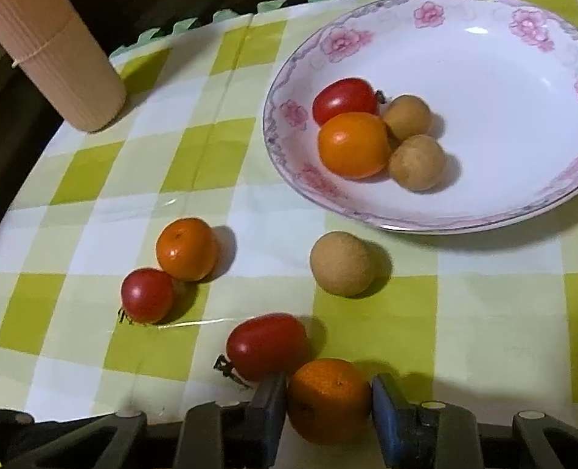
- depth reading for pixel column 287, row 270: 21.8 centimeters.
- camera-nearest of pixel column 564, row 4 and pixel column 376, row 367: Pixel column 376, row 367.
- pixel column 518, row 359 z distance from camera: 15.8 centimeters.
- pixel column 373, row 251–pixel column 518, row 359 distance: 8.2 centimeters.
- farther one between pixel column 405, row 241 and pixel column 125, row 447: Pixel column 405, row 241.
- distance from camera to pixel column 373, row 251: 20.7 centimeters.
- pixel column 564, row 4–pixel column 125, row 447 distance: 35.0 centimeters.
